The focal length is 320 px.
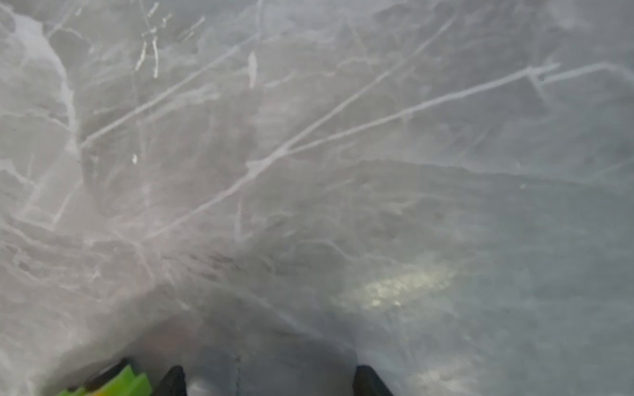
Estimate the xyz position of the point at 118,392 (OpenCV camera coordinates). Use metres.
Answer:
(-0.058, 0.053, 0.084)

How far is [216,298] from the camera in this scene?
0.333 ft

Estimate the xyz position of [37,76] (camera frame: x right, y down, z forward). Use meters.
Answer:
(-0.101, -0.041, 0.102)

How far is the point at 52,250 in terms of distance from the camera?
99mm

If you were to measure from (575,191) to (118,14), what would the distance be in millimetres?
159

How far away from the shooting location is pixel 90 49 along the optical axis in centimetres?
10.3

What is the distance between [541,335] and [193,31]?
143 millimetres

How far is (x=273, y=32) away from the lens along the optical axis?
0.11 metres

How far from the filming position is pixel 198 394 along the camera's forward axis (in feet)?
0.33

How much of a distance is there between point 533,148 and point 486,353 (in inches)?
2.37

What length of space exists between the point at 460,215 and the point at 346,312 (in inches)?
1.80

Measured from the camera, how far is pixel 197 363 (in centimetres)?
10.0

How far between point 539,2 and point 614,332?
9.6 centimetres

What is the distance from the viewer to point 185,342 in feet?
0.33

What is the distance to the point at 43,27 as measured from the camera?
10.2 centimetres

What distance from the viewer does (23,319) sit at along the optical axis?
0.10 metres

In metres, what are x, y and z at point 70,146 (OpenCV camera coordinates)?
(-0.088, -0.017, 0.101)

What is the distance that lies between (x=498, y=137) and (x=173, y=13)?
0.11 meters
